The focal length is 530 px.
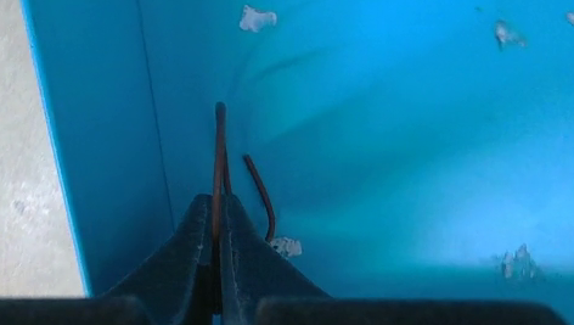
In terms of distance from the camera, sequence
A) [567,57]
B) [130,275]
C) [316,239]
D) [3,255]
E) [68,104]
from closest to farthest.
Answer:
[130,275], [68,104], [567,57], [316,239], [3,255]

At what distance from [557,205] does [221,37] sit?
0.326ft

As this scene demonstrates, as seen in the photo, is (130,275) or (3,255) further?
(3,255)

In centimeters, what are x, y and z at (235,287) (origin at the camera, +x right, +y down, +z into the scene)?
(-0.8, 1.9, 8.2)

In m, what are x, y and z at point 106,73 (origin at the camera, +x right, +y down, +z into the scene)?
(-0.045, -0.022, 0.127)

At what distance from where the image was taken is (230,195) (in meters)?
0.14

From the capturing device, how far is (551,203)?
0.484ft

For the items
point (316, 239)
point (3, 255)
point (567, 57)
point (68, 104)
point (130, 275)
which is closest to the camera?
point (130, 275)

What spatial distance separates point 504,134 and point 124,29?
0.337 ft

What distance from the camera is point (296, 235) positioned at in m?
0.16

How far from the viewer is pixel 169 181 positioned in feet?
0.52

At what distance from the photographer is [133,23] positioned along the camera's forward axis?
141mm

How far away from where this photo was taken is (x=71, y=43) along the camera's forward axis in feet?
0.37

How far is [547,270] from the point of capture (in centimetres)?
15.3

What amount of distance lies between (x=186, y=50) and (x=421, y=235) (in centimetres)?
8.4

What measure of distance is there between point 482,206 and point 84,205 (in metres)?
0.10

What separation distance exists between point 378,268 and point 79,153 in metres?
0.09

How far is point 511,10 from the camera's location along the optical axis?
133 millimetres

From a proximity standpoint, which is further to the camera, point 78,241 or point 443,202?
point 443,202

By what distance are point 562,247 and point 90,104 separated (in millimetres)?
128

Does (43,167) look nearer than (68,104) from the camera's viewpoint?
No

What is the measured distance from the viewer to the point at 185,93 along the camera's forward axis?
0.15 m

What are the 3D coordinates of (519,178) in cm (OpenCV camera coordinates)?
(6.0, 0.4, 14.6)
